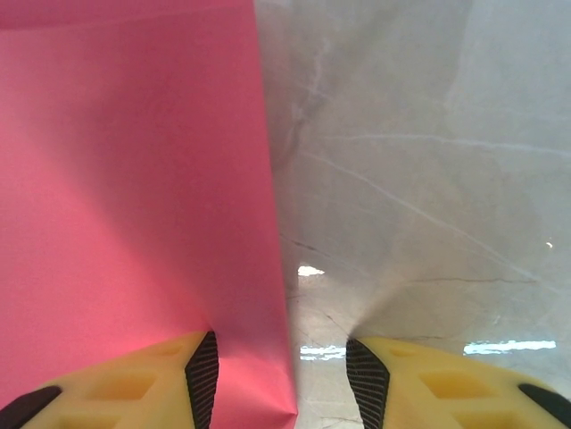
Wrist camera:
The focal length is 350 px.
**Question:** How much lateral travel brings the tool tip in line with the pink sheet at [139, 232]?
**Answer:** 34 millimeters to the left

